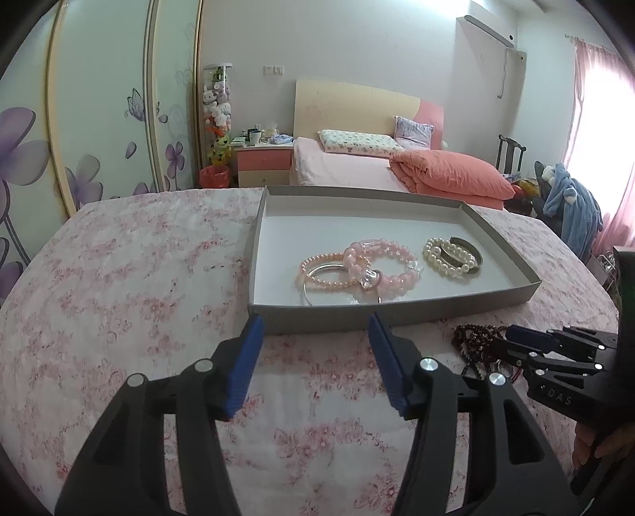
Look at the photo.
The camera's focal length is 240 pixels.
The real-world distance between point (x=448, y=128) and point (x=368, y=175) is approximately 1.6 metres.
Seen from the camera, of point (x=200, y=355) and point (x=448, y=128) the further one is point (x=448, y=128).
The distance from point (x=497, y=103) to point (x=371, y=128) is 1.8 metres.
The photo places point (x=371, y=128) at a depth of 2.0 metres.
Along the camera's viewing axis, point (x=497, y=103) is 1.9 metres out.
